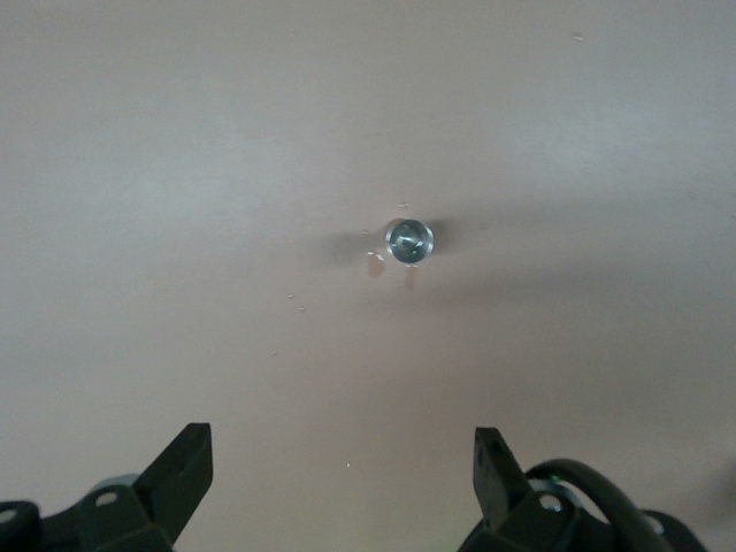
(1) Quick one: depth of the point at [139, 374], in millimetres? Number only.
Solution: 620
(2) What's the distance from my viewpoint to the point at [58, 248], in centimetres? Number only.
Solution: 58.5
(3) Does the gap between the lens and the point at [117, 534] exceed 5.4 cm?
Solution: Yes
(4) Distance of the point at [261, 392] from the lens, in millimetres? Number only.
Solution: 630
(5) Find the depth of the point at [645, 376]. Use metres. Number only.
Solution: 0.645
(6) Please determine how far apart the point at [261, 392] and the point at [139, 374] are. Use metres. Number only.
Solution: 0.171
